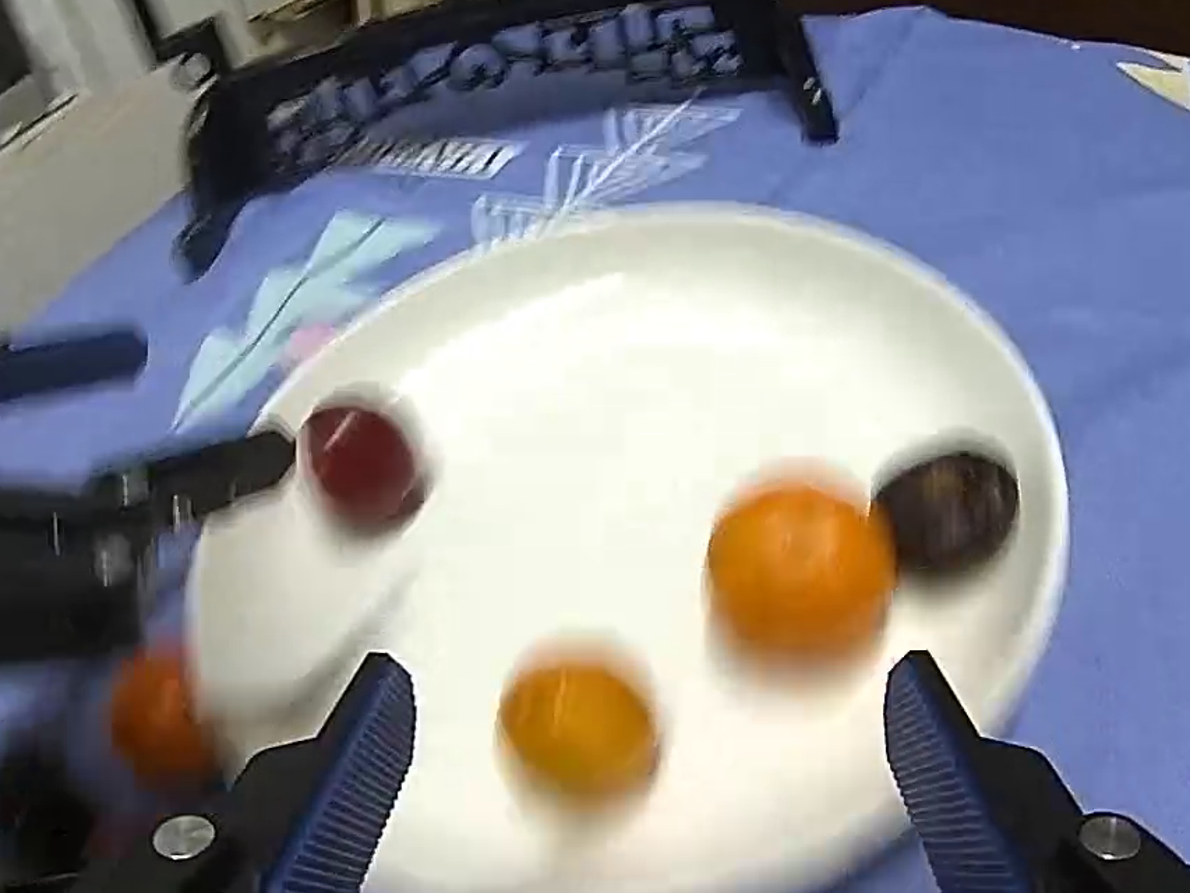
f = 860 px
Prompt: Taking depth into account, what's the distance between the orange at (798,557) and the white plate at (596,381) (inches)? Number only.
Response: 5.1

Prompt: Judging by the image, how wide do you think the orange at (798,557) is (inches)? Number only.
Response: 1.8

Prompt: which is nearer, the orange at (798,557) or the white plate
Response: orange

